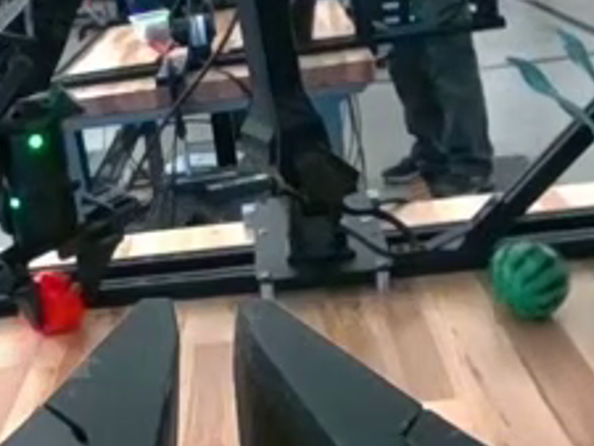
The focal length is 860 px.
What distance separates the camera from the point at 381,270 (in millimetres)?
798

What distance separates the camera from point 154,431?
0.232 ft

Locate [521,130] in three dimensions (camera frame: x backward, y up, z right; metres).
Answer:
(-3.541, 0.365, 0.854)

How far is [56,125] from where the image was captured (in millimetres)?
691

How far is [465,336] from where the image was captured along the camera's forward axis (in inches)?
28.23

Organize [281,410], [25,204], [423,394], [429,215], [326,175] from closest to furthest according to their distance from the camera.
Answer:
1. [281,410]
2. [423,394]
3. [25,204]
4. [326,175]
5. [429,215]

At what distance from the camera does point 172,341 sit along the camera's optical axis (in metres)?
0.09

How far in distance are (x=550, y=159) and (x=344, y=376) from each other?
2.400 ft

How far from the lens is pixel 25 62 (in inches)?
26.00

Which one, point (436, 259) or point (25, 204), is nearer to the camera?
point (25, 204)

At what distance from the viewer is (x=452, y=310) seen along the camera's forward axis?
756mm

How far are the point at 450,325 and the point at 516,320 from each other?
0.05 m

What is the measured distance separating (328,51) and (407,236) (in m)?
0.71

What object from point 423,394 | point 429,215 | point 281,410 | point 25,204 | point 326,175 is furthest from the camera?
point 429,215

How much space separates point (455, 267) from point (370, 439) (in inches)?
29.99

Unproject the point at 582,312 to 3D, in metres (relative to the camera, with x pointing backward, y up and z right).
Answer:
(-0.735, -0.071, 0.222)

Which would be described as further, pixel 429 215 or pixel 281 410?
pixel 429 215

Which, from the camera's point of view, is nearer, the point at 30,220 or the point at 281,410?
the point at 281,410

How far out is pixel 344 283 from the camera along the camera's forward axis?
805mm

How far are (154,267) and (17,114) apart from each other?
24.1cm

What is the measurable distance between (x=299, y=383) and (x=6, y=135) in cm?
64.4

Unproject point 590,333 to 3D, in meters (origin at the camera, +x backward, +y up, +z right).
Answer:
(-0.704, -0.084, 0.218)

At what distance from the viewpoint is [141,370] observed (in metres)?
0.08
